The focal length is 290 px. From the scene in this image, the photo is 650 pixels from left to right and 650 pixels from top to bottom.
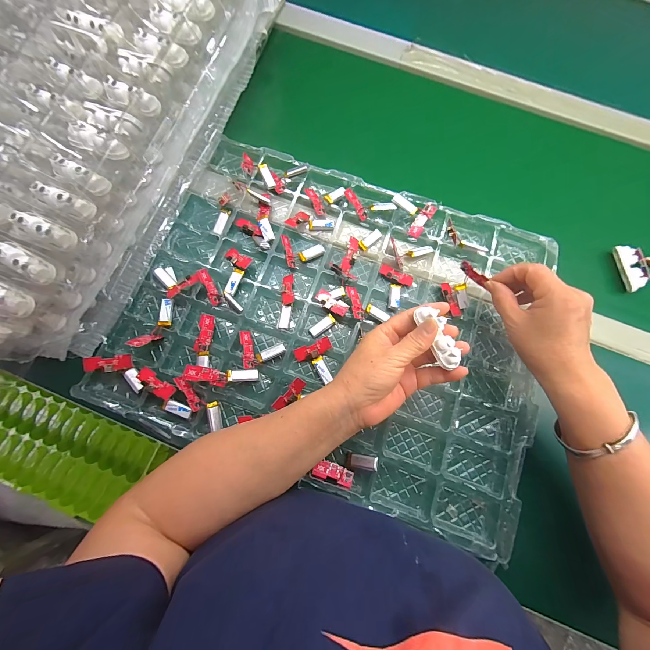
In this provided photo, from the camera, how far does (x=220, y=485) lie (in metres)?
0.242

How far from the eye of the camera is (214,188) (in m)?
0.396

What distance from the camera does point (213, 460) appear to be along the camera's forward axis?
0.247 m

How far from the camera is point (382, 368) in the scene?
0.245m

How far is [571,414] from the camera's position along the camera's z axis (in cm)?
25.3

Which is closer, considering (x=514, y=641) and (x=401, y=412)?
(x=514, y=641)

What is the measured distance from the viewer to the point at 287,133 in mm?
567

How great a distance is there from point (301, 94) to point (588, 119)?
0.474 metres

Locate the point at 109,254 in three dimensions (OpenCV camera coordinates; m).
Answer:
(-0.248, -0.082, 0.329)

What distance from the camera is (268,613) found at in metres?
0.167

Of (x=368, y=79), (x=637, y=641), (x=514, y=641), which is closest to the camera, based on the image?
(x=514, y=641)

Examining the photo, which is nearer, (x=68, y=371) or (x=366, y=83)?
(x=68, y=371)

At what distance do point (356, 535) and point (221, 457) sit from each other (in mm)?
131

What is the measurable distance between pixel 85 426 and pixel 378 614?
670 millimetres

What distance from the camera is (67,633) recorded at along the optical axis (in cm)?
14.7

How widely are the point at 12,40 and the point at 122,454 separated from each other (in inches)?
25.03

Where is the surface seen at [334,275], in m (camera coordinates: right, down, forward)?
(0.012, -0.062, 0.357)

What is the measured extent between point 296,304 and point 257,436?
6.38 inches

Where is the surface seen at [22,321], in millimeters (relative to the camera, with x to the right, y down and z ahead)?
(-288, -4, 271)

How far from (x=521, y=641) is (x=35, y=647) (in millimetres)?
298

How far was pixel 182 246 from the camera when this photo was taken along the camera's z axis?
36.3cm

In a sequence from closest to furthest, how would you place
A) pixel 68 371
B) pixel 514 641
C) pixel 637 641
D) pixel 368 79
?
pixel 514 641
pixel 637 641
pixel 68 371
pixel 368 79

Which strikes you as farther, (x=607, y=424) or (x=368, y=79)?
(x=368, y=79)
